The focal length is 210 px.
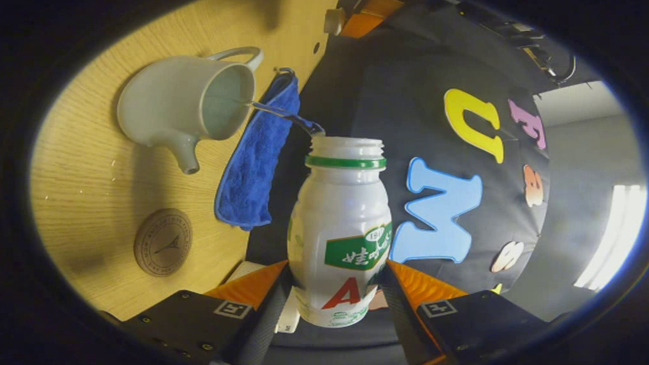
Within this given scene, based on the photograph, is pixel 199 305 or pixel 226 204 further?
pixel 226 204

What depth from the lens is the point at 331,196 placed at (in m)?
0.100

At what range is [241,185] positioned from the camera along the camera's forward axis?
383 millimetres

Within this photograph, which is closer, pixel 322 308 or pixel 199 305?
pixel 199 305

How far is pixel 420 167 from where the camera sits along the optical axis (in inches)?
23.53

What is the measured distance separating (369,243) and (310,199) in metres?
0.039

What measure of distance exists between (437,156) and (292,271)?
657 millimetres

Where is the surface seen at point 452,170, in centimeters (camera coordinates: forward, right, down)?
(61.9, 42.9, -5.7)

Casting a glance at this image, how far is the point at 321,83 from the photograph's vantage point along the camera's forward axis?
2.170 feet

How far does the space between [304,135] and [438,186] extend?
44.2 cm

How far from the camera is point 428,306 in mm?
69

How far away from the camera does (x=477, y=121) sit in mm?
610

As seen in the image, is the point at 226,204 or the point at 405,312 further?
the point at 226,204

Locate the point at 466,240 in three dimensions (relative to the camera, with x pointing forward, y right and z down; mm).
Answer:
(534, 450, 191)

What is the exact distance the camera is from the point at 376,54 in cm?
61.2

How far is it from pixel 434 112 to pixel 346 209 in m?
0.716

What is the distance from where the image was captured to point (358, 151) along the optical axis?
9.8cm

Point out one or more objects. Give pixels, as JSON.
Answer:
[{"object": "white water bottle", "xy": [340, 223]}, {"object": "round brown coaster", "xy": [163, 250]}, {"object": "pale teapot", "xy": [184, 110]}]
